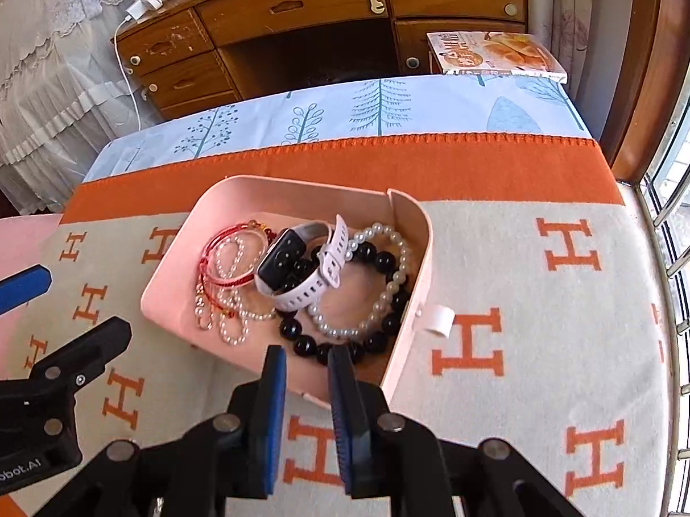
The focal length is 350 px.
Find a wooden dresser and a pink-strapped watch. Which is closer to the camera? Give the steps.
Wooden dresser: pixel (255, 30), depth ≈ 77.4 cm
Pink-strapped watch: pixel (271, 276), depth ≈ 23.6 cm
Comparison: 23.6 < 77.4
Closer: pink-strapped watch
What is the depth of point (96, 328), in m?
0.132
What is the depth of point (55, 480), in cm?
22.2
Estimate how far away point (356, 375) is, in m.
0.201
